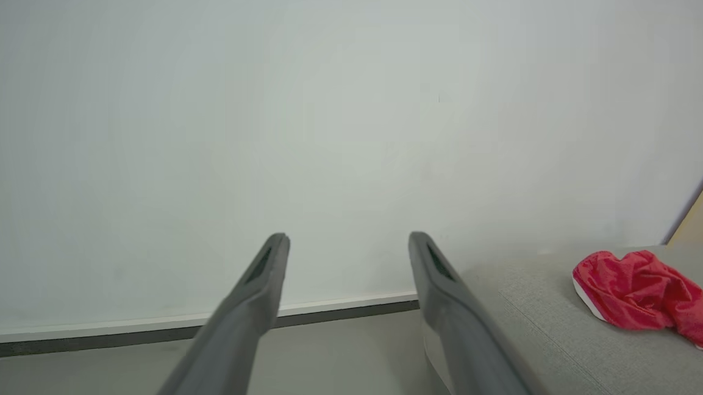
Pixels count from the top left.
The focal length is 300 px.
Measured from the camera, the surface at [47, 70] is 40.5 cm away.
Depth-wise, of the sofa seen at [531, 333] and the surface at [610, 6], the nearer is the sofa seen at [531, 333].
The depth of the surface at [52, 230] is 48.5 cm.
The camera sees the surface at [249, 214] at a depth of 60.2 cm.
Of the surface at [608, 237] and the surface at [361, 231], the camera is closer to the surface at [361, 231].
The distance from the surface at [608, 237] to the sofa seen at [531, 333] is 97.8 cm.
